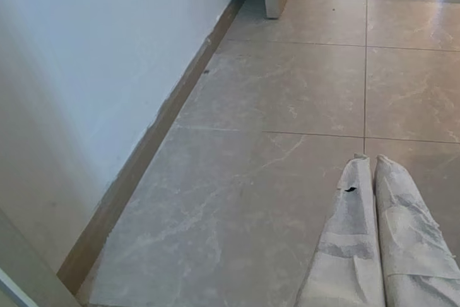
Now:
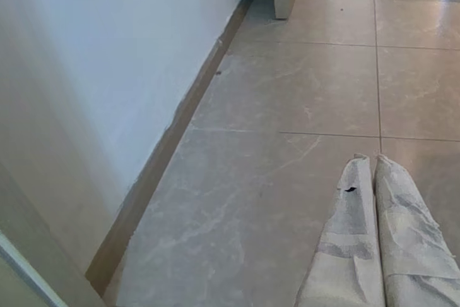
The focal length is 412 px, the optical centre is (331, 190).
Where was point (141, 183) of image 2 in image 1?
[121, 181]
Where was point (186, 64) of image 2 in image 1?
[171, 62]
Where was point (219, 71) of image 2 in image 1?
[207, 69]
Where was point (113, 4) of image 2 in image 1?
[91, 2]
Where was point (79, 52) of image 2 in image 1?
[53, 49]
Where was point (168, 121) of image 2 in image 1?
[152, 119]
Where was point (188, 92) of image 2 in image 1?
[174, 91]
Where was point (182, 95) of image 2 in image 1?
[167, 94]
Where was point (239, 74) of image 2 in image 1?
[227, 73]
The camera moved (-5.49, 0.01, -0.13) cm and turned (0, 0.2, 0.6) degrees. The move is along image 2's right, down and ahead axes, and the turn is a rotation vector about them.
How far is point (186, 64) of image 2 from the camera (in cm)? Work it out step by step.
In image 1: (171, 62)
Lens distortion: small
Corrected for the turn = (171, 62) rotated by (0, -0.2, -0.6) degrees = (168, 64)
Parallax in x = 168 − 186 = -18 px
Pixels from centre = 168 − 331 = -163 px
Depth = (focal length × move right − pixels from centre × move ahead) / parallax = (412 × (-5.49) − (-163) × (-0.13)) / (-18) = (-2261.88 − 21.19) / (-18) = -2283.07 / (-18) = 126.8 cm
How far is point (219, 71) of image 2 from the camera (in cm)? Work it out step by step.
In image 1: (207, 69)
Lens distortion: small
Corrected for the turn = (207, 69) rotated by (0, -0.2, -0.6) degrees = (204, 70)
Parallax in x = 204 − 219 = -15 px
Pixels from centre = 204 − 331 = -127 px
Depth = (focal length × move right − pixels from centre × move ahead) / parallax = (412 × (-5.49) − (-127) × (-0.13)) / (-15) = (-2261.88 − 16.51) / (-15) = -2278.39 / (-15) = 151.9 cm
